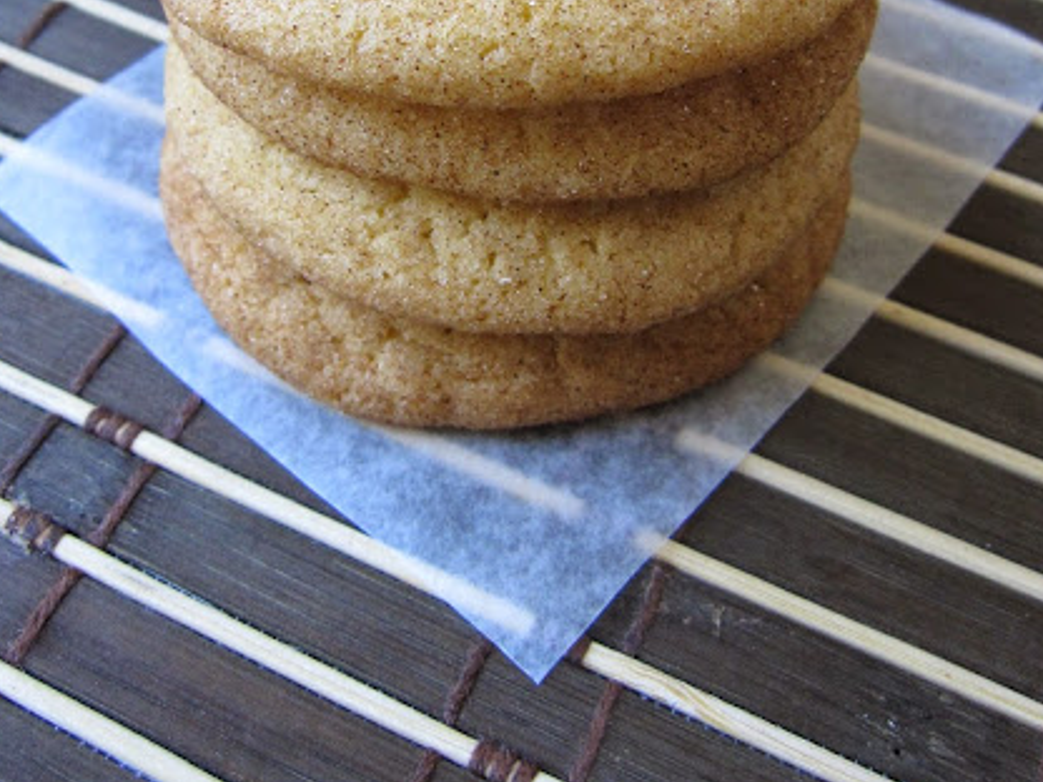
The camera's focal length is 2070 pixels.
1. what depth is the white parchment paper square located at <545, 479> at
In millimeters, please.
211 mm
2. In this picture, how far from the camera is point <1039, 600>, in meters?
0.206 m
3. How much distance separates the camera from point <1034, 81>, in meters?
0.257 m
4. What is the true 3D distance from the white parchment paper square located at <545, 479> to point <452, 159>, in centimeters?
3.8 cm
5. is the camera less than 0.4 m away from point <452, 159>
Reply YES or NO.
YES
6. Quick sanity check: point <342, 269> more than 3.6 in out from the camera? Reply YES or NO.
YES
